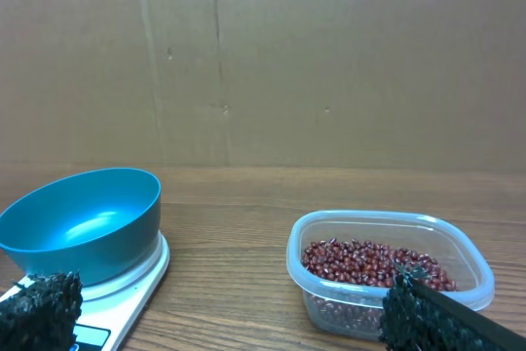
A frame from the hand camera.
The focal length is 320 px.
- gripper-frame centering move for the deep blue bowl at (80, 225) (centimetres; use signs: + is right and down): [-20, +16]
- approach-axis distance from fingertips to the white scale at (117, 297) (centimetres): 16
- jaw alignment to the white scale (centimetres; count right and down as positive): [-12, +17]
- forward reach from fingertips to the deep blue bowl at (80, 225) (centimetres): 27
